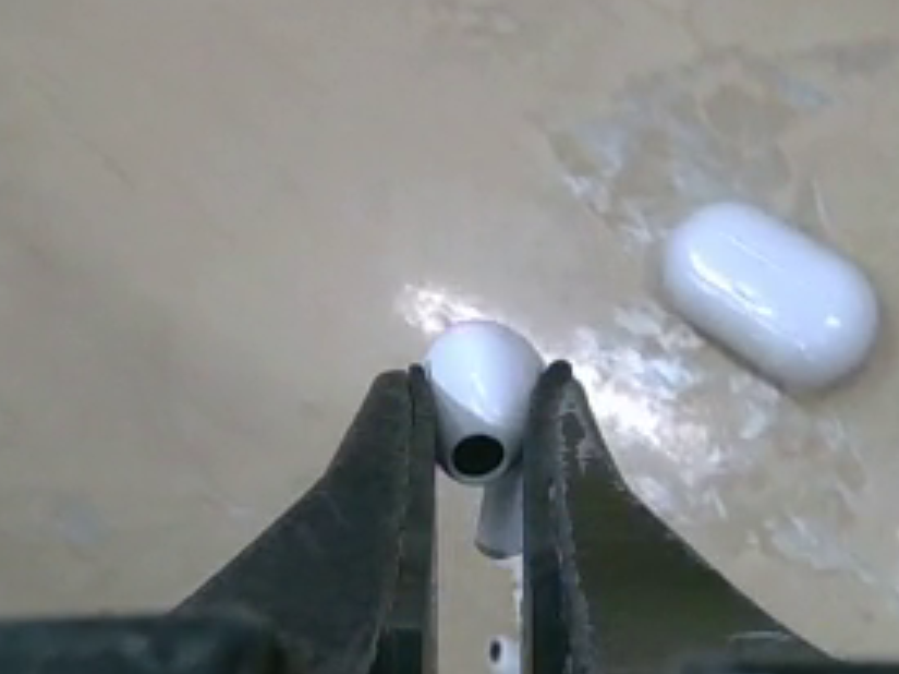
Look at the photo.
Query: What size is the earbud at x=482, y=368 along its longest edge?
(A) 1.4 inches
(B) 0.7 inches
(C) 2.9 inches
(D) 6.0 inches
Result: (B)
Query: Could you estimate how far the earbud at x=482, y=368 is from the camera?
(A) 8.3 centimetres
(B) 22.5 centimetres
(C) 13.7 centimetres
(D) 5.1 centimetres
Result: (C)
